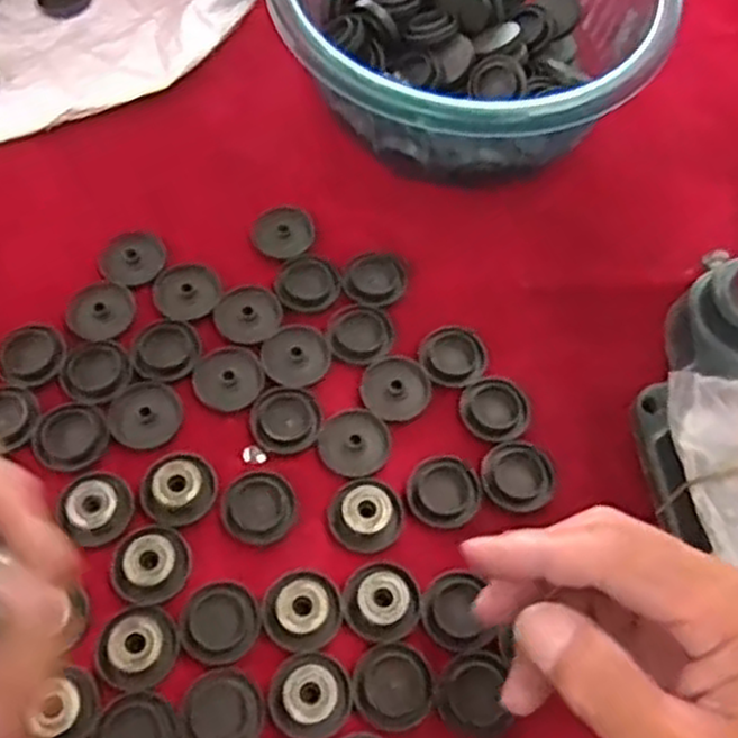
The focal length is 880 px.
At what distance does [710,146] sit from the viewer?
0.522 m

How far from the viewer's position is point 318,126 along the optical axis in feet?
1.639

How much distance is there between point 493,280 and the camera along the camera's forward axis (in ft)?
1.527

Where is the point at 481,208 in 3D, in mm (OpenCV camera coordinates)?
(63, -90, 487)

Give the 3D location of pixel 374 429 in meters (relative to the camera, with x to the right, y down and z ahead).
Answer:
(0.003, 0.028, 0.419)

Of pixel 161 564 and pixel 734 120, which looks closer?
pixel 161 564

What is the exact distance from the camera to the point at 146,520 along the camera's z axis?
1.308ft

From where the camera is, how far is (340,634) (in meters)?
0.380

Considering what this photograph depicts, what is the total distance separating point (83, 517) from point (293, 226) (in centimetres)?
18.1

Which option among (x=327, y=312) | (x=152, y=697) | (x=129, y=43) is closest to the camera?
(x=152, y=697)

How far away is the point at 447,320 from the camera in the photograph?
1.475 feet

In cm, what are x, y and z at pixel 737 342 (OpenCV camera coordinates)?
(17.5, -1.3, 41.5)

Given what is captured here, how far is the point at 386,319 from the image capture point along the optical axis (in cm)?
44.6

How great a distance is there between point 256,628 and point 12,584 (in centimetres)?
14.0

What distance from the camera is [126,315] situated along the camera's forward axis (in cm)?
44.1

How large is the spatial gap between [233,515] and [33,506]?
134 millimetres

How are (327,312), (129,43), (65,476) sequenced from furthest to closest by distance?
(129,43) → (327,312) → (65,476)

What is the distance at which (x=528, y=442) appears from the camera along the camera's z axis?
42.3 cm

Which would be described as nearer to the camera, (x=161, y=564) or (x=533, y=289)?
(x=161, y=564)

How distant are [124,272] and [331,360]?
11.7cm

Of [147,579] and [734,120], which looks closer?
[147,579]

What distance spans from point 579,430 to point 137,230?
0.820ft

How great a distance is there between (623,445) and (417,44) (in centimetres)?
25.7
